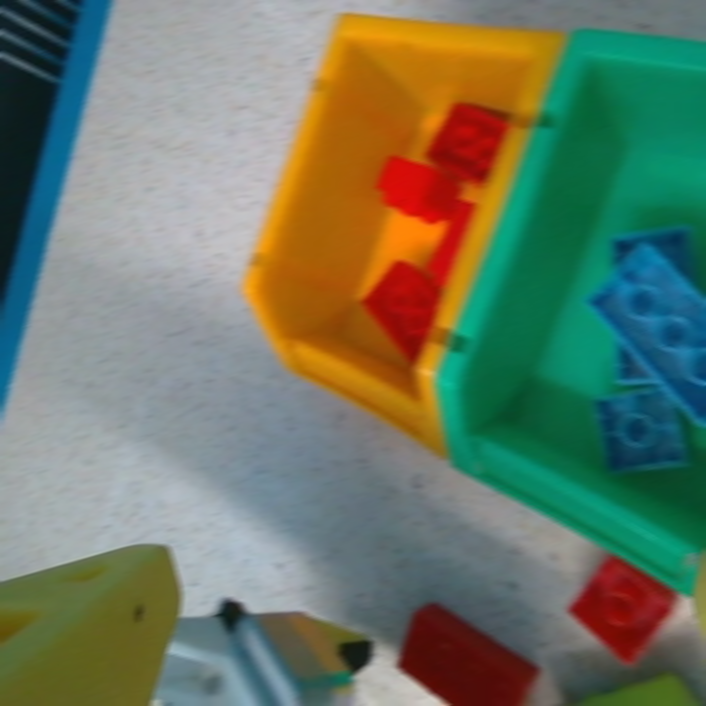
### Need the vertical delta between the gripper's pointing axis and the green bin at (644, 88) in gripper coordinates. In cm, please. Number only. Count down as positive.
-6.8

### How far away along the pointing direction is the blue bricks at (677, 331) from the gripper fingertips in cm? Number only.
12.7

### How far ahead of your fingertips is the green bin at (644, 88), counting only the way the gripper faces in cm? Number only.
16.5

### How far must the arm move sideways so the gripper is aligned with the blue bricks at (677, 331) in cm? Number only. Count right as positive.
+9.1

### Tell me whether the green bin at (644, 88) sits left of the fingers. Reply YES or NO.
NO

